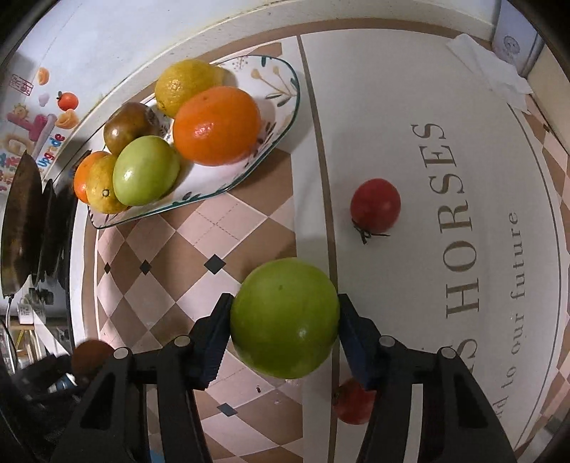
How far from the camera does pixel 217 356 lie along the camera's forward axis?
80 millimetres

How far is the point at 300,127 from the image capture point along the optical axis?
0.15m

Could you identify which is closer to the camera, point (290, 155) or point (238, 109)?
point (238, 109)

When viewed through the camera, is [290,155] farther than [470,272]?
Yes

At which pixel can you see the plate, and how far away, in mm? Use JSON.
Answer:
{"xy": [281, 82], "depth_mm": 141}

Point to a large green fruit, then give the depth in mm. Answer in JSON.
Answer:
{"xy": [285, 317], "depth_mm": 83}

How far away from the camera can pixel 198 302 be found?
0.15 meters

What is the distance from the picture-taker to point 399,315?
115 mm

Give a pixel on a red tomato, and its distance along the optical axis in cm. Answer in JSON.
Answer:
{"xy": [375, 206], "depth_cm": 10.8}

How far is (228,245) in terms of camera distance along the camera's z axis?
153mm

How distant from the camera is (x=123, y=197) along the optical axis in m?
0.13

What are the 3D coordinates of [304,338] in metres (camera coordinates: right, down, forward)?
(0.008, 0.038, 0.082)

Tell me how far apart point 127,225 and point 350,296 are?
225mm

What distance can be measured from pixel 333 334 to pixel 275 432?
0.11 meters

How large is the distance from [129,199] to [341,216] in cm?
15.4

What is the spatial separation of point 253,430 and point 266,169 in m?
0.20

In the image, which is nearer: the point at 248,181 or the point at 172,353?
the point at 172,353

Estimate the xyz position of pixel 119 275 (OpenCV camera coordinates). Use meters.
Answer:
(-0.175, 0.035, 0.188)

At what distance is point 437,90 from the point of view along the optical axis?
0.409 ft

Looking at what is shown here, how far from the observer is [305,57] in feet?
0.55

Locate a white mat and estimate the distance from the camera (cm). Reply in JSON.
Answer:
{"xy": [410, 125], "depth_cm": 12.9}
